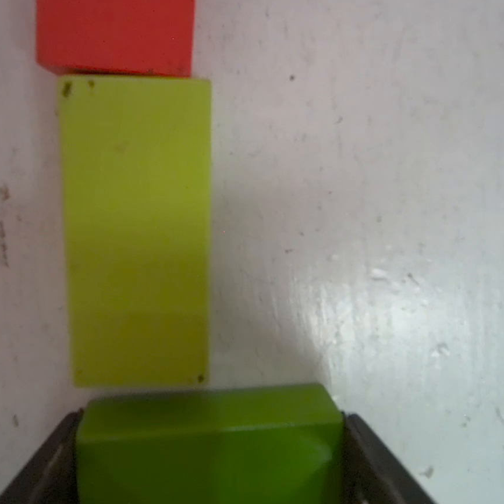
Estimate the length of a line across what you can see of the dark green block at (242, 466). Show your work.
True size ≈ 5.7 cm
Edges: (77, 481), (342, 458)
Apparent size = sqrt((342 - 77)^2 + (481 - 458)^2) = 266 px
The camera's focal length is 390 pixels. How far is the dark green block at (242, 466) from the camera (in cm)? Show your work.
Distance = focal length * true size / apparent size = 390 * 5.7 / 266 = 8.4 cm
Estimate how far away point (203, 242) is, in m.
0.079
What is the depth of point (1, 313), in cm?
9.3
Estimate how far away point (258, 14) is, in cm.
8.6
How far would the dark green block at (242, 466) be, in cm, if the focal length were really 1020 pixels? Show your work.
Distance = focal length * true size / apparent size = 1020 * 5.7 / 266 = 21.9 cm
